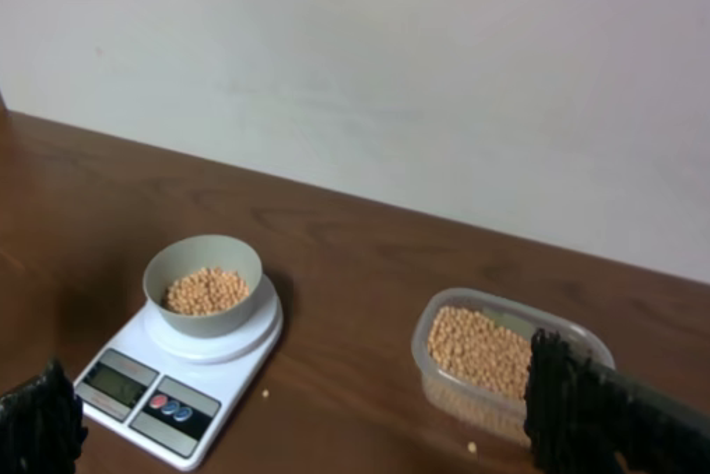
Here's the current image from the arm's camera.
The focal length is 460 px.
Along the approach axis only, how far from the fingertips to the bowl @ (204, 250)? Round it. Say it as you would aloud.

thirty-eight centimetres

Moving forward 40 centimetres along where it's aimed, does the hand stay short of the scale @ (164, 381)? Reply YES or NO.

NO

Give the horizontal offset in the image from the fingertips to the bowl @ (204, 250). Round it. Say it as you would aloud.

ten centimetres left

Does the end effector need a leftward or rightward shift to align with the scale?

left

